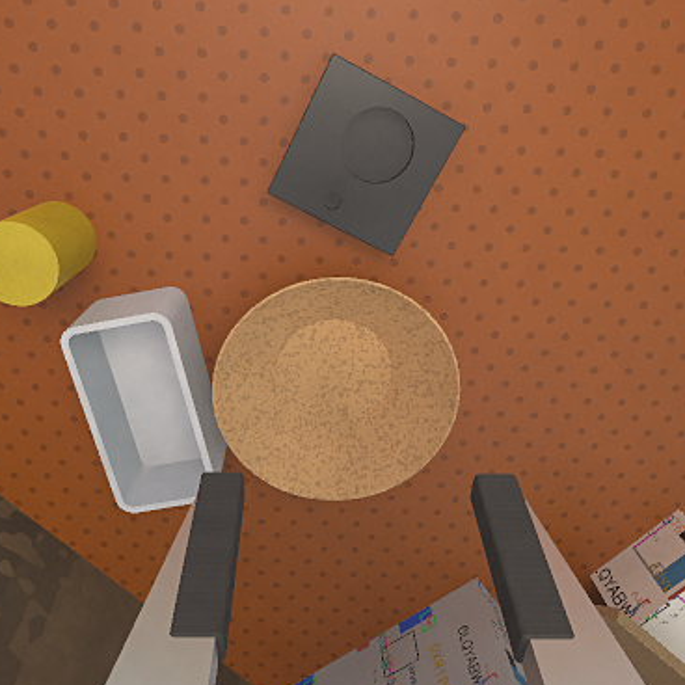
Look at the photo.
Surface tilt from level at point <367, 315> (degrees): 40 degrees
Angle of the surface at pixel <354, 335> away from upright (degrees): 89 degrees
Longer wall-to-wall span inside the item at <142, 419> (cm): 9cm
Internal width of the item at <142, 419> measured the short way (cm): 4cm
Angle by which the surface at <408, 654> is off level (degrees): 90 degrees
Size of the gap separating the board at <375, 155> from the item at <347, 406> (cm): 2cm
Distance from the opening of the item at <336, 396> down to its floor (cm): 3cm
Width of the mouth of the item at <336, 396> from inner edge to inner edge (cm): 12cm
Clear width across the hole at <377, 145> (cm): 3cm
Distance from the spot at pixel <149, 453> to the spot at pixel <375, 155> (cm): 20cm
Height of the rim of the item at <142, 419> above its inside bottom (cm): 4cm
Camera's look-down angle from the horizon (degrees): 68 degrees
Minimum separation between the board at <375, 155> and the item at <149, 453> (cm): 7cm
